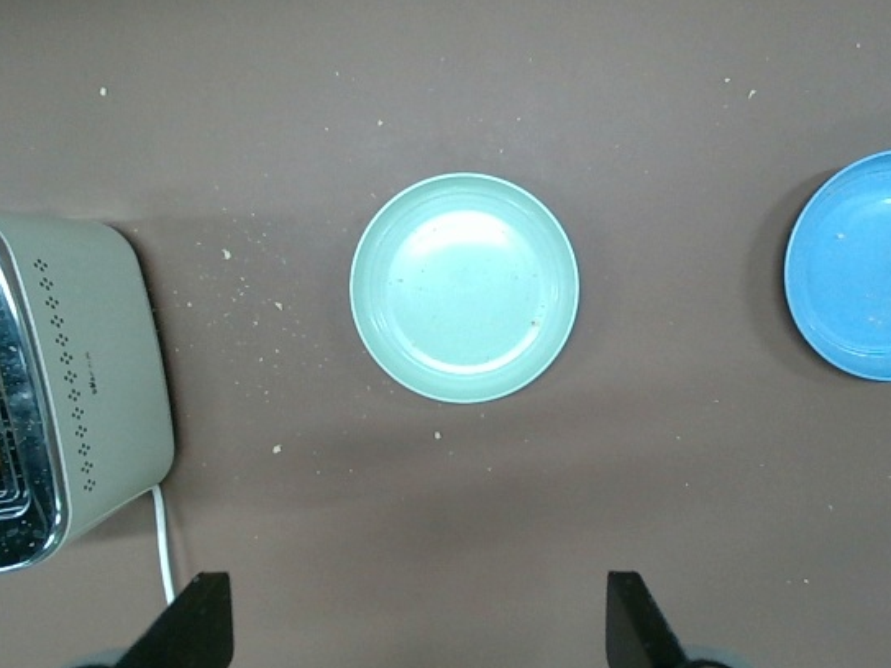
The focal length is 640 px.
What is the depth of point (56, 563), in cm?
61.3
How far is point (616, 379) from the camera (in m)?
0.580
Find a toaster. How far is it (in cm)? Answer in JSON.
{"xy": [50, 289], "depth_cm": 43.3}
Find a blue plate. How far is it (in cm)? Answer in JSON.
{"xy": [885, 247], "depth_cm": 55.7}
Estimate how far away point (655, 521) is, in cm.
59.6
